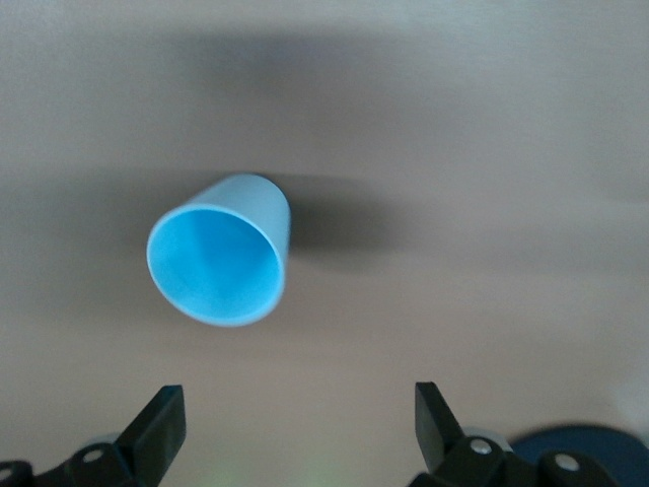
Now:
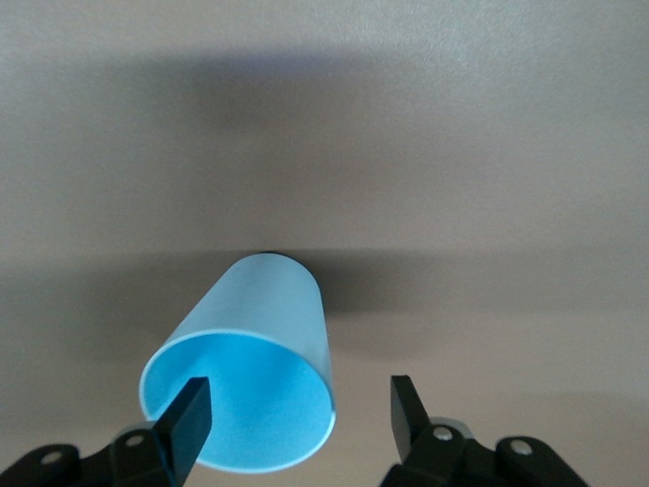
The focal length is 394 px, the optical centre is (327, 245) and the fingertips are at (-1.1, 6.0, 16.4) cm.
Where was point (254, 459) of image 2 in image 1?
[222, 310]
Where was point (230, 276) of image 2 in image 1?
[218, 184]
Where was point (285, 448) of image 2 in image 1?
[245, 304]
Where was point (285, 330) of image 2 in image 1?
[257, 215]
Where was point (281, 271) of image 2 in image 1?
[260, 185]
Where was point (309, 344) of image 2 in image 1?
[274, 230]
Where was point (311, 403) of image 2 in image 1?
[268, 273]
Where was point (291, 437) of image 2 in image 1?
[250, 297]
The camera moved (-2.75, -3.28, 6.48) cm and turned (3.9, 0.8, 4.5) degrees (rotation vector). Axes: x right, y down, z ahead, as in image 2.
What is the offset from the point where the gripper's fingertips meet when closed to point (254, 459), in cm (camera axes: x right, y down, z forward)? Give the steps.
Match in image 1: (222, 310)
Lens distortion: small
Corrected for the turn = (222, 310) rotated by (-3.9, -0.8, -4.5) degrees = (221, 347)
Disparity in y = 347 - 459 = -112 px
Pixels from centre = 347 - 245 = 102 px
Depth = (focal length * move down - pixels from centre * move ahead) / disparity = (394 * (-3.28) - 102 * 6.48) / (-112) = (-1292.32 - 660.96) / (-112) = -1953.28 / (-112) = 17.4 cm
Right of the camera ≈ -3.3 cm
Down from the camera ≈ 9.6 cm
From the fingertips = (right, down, depth) - fingertips = (-3.3, 9.6, 17.4) - (-1.1, 6.0, 16.4) = (-2.2, 3.6, 1.0) cm
Between the fingers? no
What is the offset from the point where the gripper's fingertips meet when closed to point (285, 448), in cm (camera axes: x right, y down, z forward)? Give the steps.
Match in image 1: (245, 304)
Lens distortion: small
Corrected for the turn = (245, 304) rotated by (-3.9, -0.8, -4.5) degrees = (244, 339)
Disparity in y = 339 - 448 = -109 px
Pixels from centre = 339 - 245 = 94 px
Depth = (focal length * move down - pixels from centre * move ahead) / disparity = (394 * (-3.28) - 94 * 6.48) / (-109) = (-1292.32 - 609.12) / (-109) = -1901.44 / (-109) = 17.4 cm
Right of the camera = (x - centre x) * depth / focal length = (285 - 327) * 17.4 / 394 = -1.9 cm
Down from the camera = (y - centre y) * depth / focal length = (448 - 245) * 17.4 / 394 = 9.0 cm
From the fingertips = (right, down, depth) - fingertips = (-1.9, 9.0, 17.4) - (-1.1, 6.0, 16.4) = (-0.8, 3.0, 1.0) cm
Between the fingers? no
